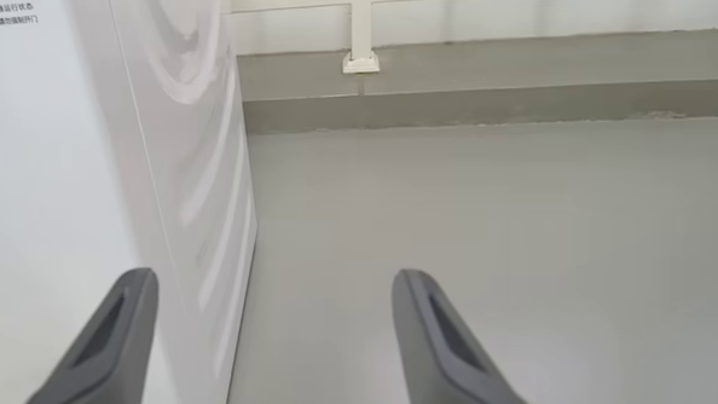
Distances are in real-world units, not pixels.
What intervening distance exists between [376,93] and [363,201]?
29.5 centimetres

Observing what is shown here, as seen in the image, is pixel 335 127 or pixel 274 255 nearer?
pixel 274 255

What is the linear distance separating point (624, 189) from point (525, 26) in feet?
1.882

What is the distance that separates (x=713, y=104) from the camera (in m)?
1.238

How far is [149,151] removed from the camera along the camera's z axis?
402 millimetres

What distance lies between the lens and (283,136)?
1242 millimetres

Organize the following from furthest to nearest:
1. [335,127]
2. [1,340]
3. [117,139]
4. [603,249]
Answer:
[335,127]
[603,249]
[1,340]
[117,139]

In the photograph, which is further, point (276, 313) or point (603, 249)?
point (603, 249)

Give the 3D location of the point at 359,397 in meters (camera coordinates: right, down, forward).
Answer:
(0.000, 0.224, 0.675)

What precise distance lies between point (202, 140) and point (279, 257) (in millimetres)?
359

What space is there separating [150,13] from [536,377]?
56.2cm

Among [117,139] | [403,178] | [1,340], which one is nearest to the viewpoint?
[117,139]

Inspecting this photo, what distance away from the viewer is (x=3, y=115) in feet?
1.037

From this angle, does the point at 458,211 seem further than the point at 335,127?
No

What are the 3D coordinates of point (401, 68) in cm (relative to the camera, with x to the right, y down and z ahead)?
(8.6, -28.6, 133.4)

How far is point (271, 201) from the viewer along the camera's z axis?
1.026m

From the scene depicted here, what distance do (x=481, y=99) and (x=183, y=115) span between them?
32.91 inches

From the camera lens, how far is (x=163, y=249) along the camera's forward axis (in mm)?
424

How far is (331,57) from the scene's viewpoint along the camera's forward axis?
1394 millimetres

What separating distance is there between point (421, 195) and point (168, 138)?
642 mm

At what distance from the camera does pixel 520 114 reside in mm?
1242

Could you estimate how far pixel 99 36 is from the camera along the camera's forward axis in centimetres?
32.4

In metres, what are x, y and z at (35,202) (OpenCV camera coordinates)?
(-0.204, 0.000, 0.348)
